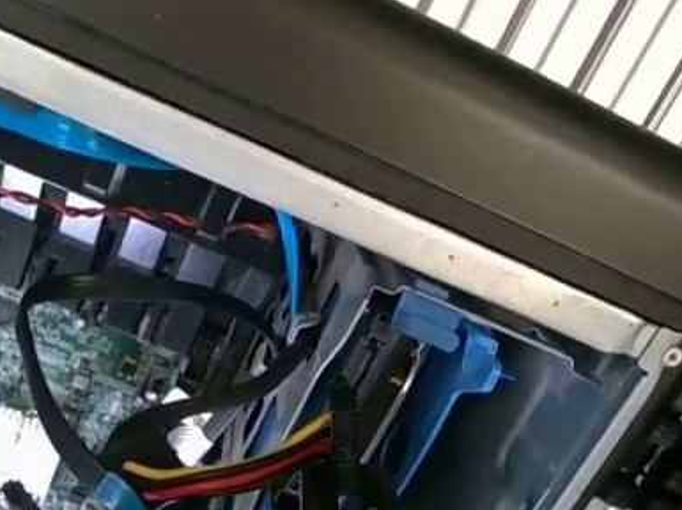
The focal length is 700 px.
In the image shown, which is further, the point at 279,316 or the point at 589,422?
the point at 279,316

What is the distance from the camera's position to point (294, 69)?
5.61 inches

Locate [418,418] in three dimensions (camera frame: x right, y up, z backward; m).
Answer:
(0.025, -0.054, -0.228)

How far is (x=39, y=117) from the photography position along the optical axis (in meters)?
0.15

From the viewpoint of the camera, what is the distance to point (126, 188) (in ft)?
0.69

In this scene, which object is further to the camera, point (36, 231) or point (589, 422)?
point (36, 231)

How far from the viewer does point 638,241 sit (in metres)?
0.16

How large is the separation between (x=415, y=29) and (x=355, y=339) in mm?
80

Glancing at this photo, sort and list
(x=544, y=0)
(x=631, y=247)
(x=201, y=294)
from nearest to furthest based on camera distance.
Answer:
(x=631, y=247), (x=201, y=294), (x=544, y=0)

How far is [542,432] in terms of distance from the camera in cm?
21.1

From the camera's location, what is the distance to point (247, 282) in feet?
0.75

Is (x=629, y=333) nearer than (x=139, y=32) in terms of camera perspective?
No

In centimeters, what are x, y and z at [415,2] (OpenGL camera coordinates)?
(3.2, 10.9, -30.9)

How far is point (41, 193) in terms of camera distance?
0.22m

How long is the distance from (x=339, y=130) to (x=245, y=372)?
5.27 inches

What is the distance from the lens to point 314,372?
0.19 meters

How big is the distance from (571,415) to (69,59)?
0.16 m

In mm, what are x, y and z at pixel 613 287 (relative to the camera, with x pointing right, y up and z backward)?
(62, -8, -164)

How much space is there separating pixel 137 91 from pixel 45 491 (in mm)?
264

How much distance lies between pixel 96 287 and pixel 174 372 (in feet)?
0.41

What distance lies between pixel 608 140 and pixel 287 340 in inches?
4.20

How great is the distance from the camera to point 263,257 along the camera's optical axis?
22.5 cm

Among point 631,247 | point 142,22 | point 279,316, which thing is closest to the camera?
point 142,22
